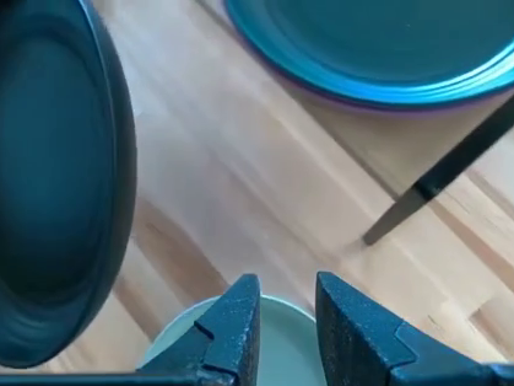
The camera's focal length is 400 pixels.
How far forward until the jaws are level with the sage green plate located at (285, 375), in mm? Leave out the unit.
176
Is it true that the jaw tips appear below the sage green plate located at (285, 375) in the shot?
no
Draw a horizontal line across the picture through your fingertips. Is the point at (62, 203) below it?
no
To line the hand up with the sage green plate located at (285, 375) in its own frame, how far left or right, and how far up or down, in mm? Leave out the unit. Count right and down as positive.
19, 186
